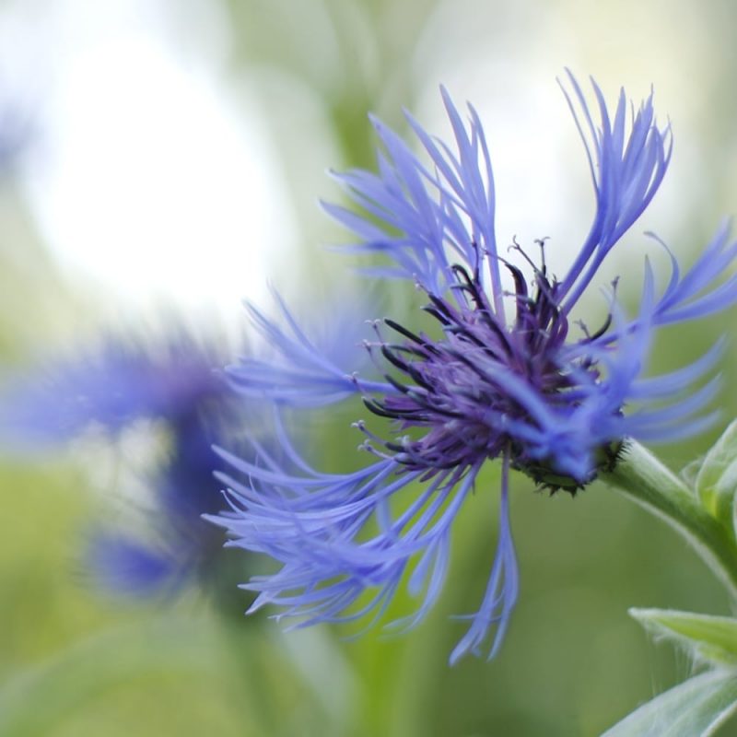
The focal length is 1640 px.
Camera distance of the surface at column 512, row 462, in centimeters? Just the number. 14.5
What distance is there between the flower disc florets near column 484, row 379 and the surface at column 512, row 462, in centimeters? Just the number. 1.0
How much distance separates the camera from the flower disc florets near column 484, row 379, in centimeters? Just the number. 15.1
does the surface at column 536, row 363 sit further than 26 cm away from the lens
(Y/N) N
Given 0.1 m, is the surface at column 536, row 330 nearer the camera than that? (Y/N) N
